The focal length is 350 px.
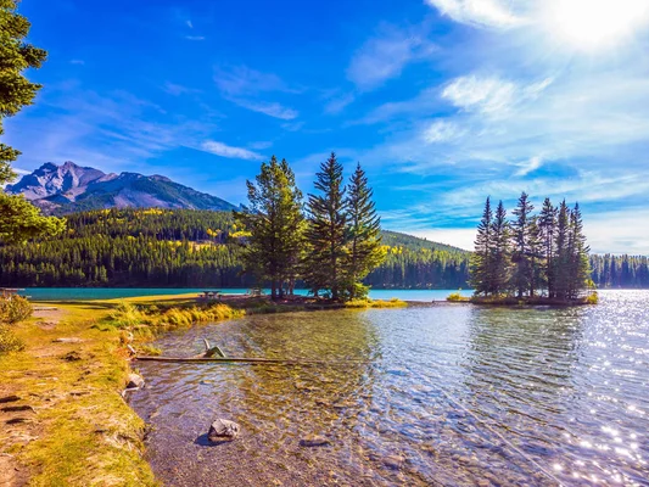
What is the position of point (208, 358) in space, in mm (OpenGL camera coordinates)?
(-4890, -4846, -14805)

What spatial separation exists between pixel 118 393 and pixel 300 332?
45.5 feet

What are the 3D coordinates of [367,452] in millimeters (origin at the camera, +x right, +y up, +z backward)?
(851, -4207, -7133)

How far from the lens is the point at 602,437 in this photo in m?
8.01

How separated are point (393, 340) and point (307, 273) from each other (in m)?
25.9

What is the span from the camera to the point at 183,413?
8.86 m

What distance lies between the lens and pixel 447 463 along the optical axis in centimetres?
678

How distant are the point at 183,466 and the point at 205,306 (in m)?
28.5

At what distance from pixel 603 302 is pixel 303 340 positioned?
7132cm

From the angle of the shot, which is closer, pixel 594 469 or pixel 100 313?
pixel 594 469

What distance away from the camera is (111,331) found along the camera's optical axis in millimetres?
19107

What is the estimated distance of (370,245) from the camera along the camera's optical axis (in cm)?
4686

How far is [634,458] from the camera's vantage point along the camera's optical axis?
7.14 meters

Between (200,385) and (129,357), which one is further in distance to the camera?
(129,357)

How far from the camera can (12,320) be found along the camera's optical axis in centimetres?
1772

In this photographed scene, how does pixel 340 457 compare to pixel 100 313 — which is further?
pixel 100 313

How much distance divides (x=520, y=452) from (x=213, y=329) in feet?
68.3

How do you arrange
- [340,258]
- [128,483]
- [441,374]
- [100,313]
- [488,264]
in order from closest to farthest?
[128,483], [441,374], [100,313], [340,258], [488,264]

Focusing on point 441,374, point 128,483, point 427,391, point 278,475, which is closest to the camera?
point 128,483

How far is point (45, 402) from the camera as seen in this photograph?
7.79 m

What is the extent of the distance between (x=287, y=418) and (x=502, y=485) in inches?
189

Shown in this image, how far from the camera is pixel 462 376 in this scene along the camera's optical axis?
12.8m

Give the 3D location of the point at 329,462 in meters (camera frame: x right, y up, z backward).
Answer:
(0.09, -4.14, -6.70)
